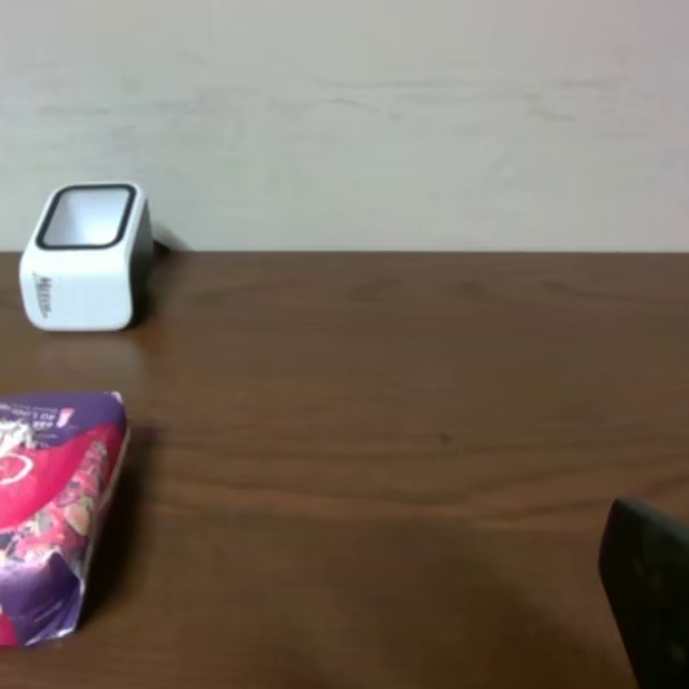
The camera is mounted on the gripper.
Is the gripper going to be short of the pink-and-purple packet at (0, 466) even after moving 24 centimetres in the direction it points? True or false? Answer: False
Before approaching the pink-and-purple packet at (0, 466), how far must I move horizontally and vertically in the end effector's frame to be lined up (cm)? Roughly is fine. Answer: Left 13 centimetres and down 10 centimetres
